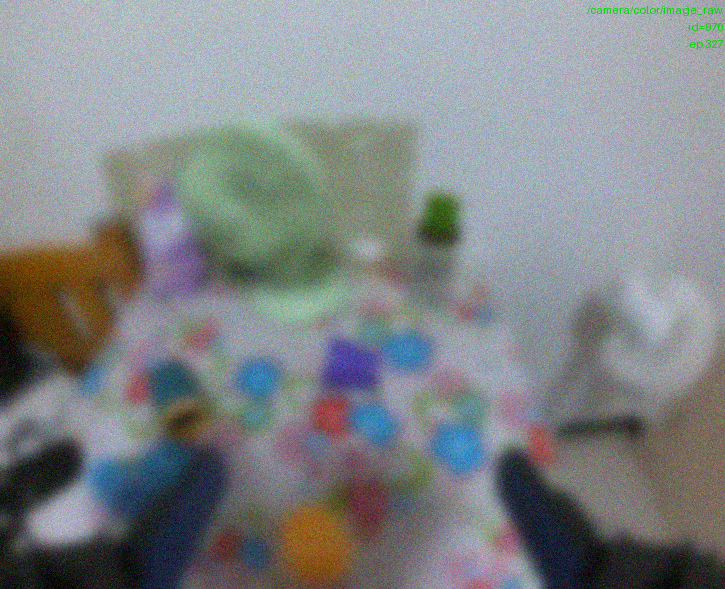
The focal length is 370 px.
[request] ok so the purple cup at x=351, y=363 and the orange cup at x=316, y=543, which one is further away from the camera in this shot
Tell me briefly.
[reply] The purple cup.
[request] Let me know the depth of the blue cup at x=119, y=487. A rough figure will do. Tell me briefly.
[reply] Somewhere near 0.29 m.
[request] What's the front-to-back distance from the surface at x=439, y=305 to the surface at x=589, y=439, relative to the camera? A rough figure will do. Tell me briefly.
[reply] Around 0.57 m, I think.
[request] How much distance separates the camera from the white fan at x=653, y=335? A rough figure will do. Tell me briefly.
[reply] Approximately 0.59 m.
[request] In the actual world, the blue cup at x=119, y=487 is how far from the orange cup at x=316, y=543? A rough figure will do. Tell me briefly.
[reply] About 0.22 m apart.
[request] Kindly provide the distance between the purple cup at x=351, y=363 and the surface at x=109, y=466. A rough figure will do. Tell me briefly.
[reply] 0.33 m or so.
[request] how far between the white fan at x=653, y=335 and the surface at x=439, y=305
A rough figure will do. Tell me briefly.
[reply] I'd say 0.47 m.
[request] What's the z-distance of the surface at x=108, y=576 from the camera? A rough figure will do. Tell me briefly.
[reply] Roughly 0.05 m from the viewpoint.
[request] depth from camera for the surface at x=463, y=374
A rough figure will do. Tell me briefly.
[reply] Maybe 0.52 m.
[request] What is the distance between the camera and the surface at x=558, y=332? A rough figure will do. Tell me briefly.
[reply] 0.86 m or so.
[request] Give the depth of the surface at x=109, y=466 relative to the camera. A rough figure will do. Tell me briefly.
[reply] I'd say 0.32 m.
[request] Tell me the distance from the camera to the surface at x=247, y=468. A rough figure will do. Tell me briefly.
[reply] 0.39 m, roughly.
